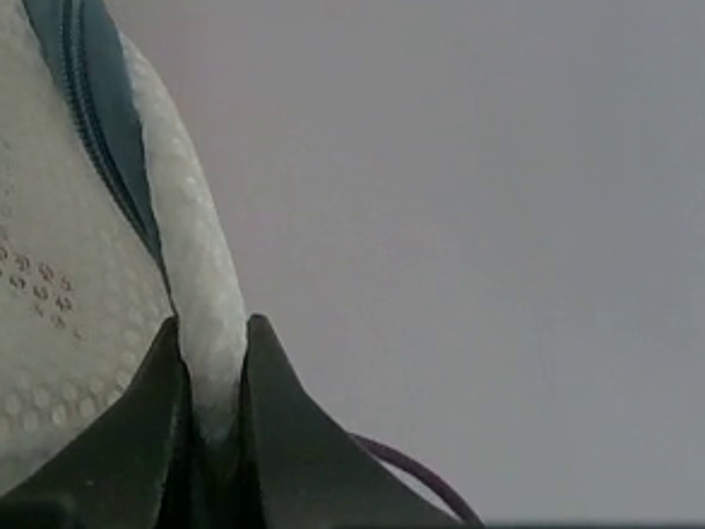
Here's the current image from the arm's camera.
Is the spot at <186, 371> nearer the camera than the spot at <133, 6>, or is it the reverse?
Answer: The spot at <186, 371>
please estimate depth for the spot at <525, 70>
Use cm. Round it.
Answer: Around 77 cm
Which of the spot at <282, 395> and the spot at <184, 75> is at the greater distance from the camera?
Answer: The spot at <184, 75>
